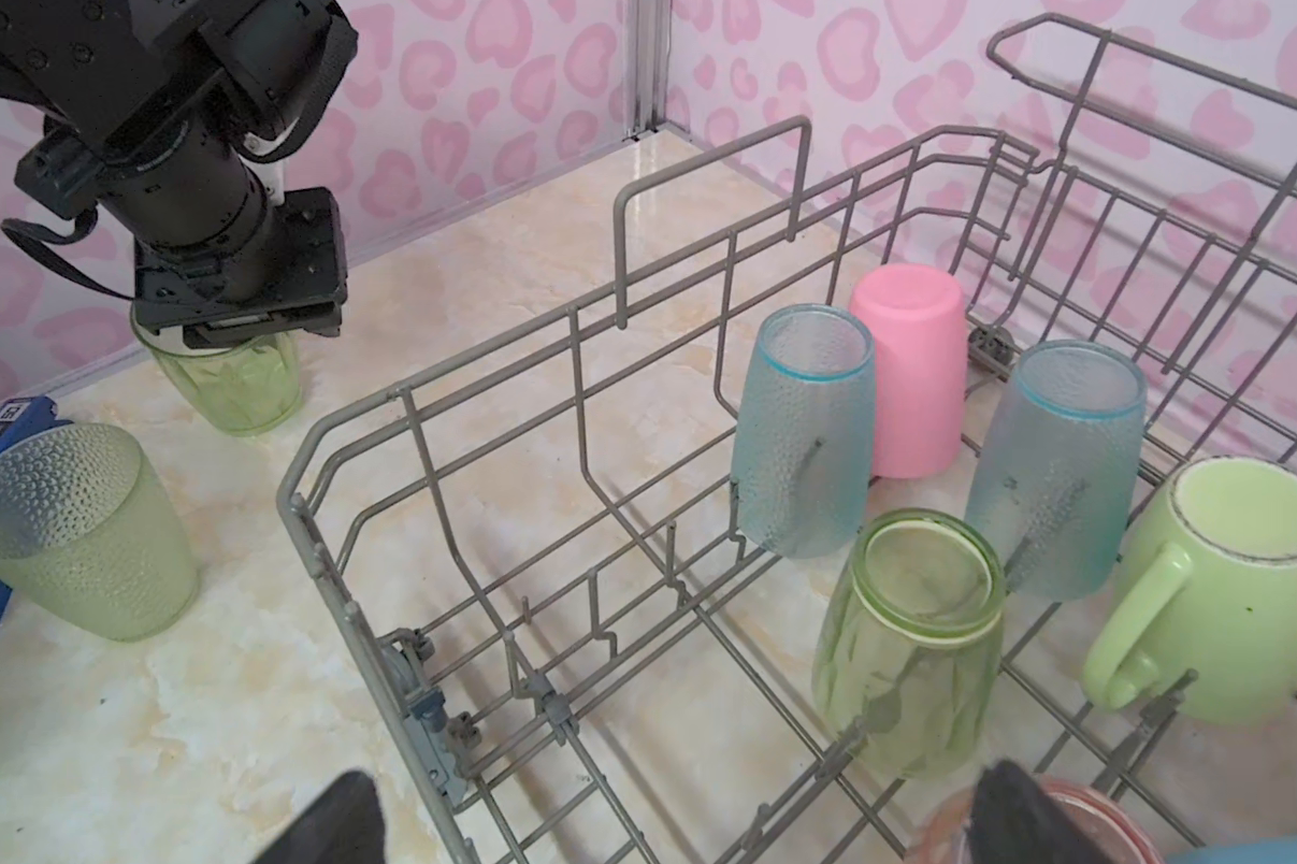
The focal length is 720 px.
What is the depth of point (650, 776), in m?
0.36
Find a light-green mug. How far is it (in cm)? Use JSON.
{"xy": [1231, 566], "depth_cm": 29.5}
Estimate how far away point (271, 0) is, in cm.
30.7
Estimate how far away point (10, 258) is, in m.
0.52
